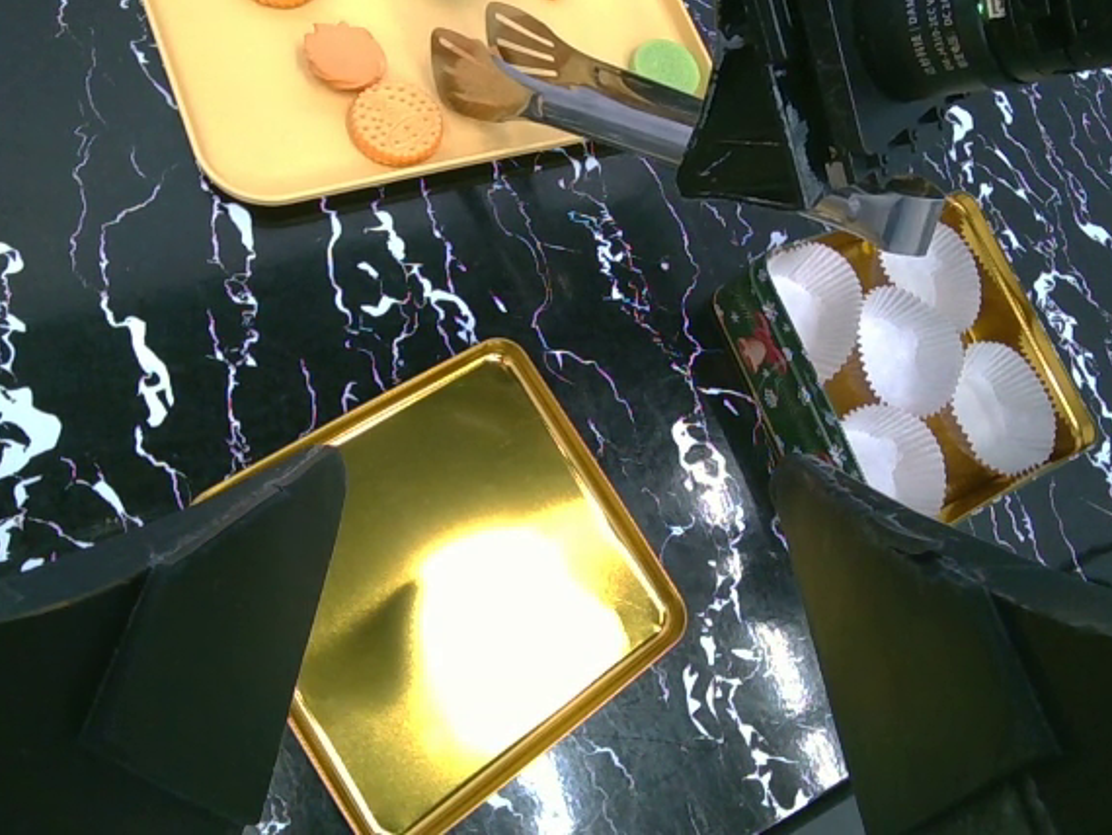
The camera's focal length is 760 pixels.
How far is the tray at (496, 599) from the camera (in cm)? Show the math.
True size: about 17.7 cm
Edges: (342, 417), (539, 752)
Size in the image = sqrt((539 - 342)^2 + (752 - 417)^2) = 389 px
Depth = focal length * true size / size in the image = 760 * 17.7 / 389 = 34.6 cm
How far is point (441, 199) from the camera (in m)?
0.41
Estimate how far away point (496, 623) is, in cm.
35.3
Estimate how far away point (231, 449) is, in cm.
34.2
